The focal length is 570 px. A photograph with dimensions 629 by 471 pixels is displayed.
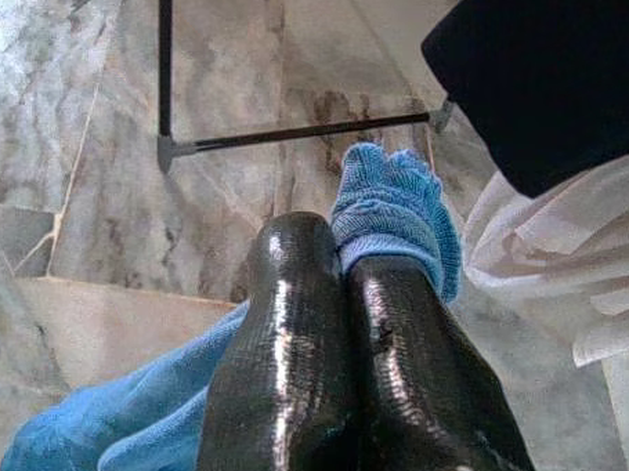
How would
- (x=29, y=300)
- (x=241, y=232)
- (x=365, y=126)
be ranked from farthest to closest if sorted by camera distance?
(x=365, y=126) → (x=241, y=232) → (x=29, y=300)

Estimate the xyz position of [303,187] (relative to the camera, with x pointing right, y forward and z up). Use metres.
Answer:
(-0.019, 0.927, 0.081)

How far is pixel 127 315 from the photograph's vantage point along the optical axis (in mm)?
736

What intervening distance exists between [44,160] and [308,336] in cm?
82.9

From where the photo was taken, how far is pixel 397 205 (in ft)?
0.303

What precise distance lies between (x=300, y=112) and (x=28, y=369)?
60.1 centimetres

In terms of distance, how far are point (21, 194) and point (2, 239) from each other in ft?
0.237

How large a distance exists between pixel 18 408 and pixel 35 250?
0.202 meters

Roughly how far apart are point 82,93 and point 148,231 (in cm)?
25.8

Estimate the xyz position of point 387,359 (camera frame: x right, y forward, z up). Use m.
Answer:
(0.008, 0.062, -0.014)

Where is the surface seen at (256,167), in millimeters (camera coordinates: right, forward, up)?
(-96, 909, 112)

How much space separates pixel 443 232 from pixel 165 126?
29.39 inches

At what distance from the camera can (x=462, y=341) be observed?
6.7 centimetres

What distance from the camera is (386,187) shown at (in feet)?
0.315

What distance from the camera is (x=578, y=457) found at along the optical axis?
0.902m

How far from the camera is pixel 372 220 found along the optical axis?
0.090 m

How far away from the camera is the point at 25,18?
0.875 metres

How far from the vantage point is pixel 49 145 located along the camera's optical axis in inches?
31.41

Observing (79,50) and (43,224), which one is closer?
(43,224)

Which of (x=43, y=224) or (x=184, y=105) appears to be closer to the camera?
(x=43, y=224)

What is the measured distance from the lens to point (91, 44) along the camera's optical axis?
89.8 cm

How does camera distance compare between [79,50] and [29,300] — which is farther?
[79,50]

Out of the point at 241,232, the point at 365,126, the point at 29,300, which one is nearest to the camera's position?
the point at 29,300
